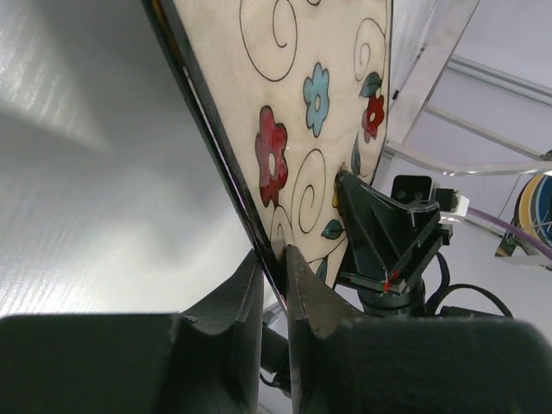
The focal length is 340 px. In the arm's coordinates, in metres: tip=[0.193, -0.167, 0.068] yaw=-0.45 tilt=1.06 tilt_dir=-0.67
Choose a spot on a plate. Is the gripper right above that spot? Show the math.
Plate: at (282, 79)
Going straight down, the gripper lands at: (274, 251)
Offset right in the picture ≈ 0.048 m
Offset up in the picture ≈ 0.048 m
Picture right, in the arm's axes = (cos(yaw), sin(yaw)) = (cos(-0.45), sin(-0.45)) = (0.900, -0.435)
Picture up, in the arm's axes = (-sin(yaw), cos(yaw)) = (0.435, 0.900)
Move = offset right × picture right + offset up × picture up = 0.048 × (0.900, -0.435) + 0.048 × (0.435, 0.900) = (0.064, 0.022) m
Target = tip + move = (0.193, -0.167) + (0.064, 0.022) = (0.257, -0.145) m
Length of the move = √(0.064² + 0.022²) = 0.068 m
Lined up (within 0.02 m)? 0.068 ≥ 0.02, so no
